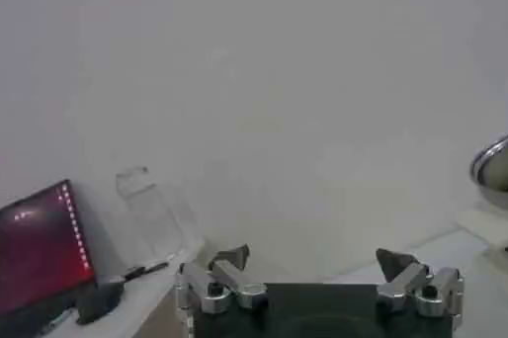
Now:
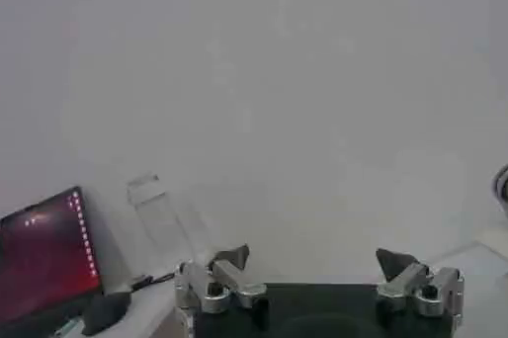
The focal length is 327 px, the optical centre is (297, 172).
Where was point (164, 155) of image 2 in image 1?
[153, 147]
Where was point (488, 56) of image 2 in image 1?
[470, 44]
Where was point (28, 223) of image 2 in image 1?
[18, 218]
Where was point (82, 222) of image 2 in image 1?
[73, 216]
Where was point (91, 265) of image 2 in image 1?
[83, 257]
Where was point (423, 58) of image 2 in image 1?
[406, 46]
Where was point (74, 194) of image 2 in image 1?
[63, 187]
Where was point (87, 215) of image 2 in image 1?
[77, 208]
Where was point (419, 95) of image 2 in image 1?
[403, 83]
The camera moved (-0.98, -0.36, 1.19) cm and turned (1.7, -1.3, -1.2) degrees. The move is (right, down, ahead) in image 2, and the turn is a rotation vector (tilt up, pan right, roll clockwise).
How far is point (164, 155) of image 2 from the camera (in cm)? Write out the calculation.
In image 1: (153, 147)
Lens distortion: small
With the camera's turn undone = (153, 147) rotated by (-1.7, 1.3, 1.2) degrees = (162, 154)
Disparity in x = 162 - 164 = -2 px, too small to triangulate
Depth ≈ 72.8 cm
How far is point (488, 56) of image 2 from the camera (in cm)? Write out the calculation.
In image 1: (470, 44)
Lens distortion: small
With the camera's turn undone = (470, 44) rotated by (-1.7, 1.3, 1.2) degrees = (480, 57)
Disparity in x = 480 - 488 = -8 px, too small to triangulate
Depth ≈ 61.7 cm
